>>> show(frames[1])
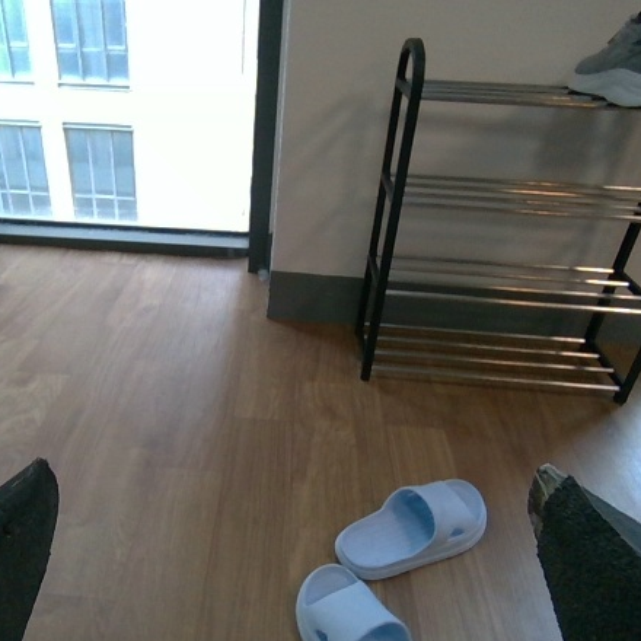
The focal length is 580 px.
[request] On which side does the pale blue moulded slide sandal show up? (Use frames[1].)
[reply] Right.
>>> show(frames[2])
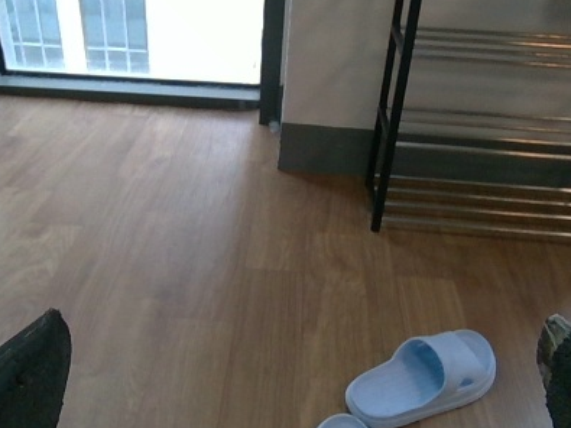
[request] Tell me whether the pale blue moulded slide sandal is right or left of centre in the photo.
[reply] Right.
